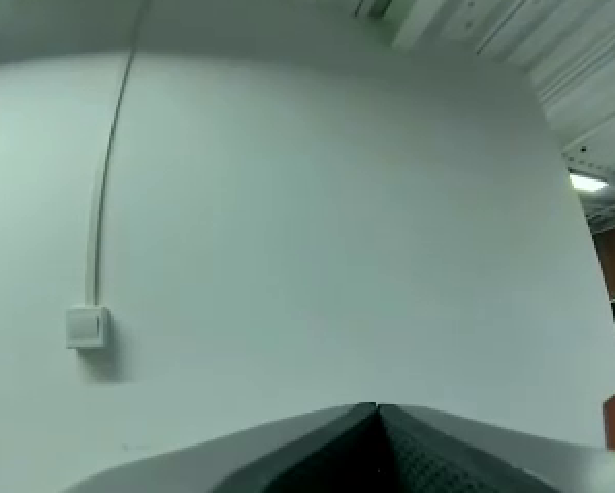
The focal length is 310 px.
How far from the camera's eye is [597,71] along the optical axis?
1.32 metres

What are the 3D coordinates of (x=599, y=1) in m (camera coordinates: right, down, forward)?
(1.386, -1.299, 0.895)

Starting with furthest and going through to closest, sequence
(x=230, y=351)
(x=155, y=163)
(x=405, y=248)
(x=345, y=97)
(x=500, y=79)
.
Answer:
(x=500, y=79), (x=345, y=97), (x=405, y=248), (x=155, y=163), (x=230, y=351)

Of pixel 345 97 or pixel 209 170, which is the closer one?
pixel 209 170

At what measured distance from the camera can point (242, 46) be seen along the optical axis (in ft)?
3.21

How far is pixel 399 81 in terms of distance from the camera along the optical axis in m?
1.10

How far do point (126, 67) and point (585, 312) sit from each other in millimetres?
1935

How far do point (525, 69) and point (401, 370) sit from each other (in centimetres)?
186.7

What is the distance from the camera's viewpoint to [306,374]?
71.4 centimetres

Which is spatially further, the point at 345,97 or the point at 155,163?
the point at 345,97

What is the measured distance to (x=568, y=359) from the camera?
0.89 meters

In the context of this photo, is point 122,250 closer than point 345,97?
Yes

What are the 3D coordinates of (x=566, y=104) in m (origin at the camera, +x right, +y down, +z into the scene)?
(1.811, -1.073, 1.647)

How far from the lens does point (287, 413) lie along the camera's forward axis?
678 millimetres

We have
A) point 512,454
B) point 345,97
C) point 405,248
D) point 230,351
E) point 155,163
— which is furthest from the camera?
point 345,97

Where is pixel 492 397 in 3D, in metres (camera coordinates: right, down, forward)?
(0.548, 0.471, 0.784)

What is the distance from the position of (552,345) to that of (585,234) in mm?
678

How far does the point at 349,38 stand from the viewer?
112.1 cm

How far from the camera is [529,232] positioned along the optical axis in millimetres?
1030

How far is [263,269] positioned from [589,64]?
224.0cm

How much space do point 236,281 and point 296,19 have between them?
1.03 meters

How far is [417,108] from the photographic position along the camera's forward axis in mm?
1078

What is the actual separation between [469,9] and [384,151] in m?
0.96
